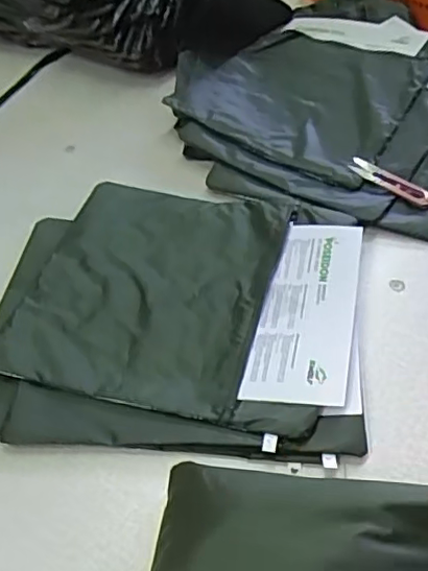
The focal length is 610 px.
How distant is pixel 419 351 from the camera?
0.542m

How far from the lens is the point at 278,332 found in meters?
0.551

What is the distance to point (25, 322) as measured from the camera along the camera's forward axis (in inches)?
22.83

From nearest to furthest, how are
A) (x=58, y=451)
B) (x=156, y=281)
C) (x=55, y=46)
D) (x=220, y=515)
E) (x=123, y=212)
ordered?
(x=220, y=515) → (x=58, y=451) → (x=156, y=281) → (x=123, y=212) → (x=55, y=46)

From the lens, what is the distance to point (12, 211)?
720 millimetres

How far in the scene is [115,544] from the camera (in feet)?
1.466

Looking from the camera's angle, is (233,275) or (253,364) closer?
(253,364)

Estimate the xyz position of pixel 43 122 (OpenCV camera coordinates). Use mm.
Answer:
(-214, -204, 802)

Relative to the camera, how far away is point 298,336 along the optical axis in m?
0.546

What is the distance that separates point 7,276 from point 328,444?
373mm

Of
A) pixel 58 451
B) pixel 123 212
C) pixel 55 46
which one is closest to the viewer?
pixel 58 451

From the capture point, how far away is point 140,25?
81.4 cm

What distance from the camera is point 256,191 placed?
0.686 meters

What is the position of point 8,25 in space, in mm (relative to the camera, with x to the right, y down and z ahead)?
(-293, -372, 926)

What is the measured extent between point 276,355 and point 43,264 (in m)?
0.257

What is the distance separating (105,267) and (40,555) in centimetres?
28.1

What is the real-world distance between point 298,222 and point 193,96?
0.253 metres

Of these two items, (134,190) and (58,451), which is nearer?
(58,451)

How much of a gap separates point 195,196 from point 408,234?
0.773ft

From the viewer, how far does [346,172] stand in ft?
2.291

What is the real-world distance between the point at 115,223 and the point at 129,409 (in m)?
0.220

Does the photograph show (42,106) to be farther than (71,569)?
Yes

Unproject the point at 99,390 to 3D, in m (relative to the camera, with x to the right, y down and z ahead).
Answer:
(-0.099, 0.092, 0.533)
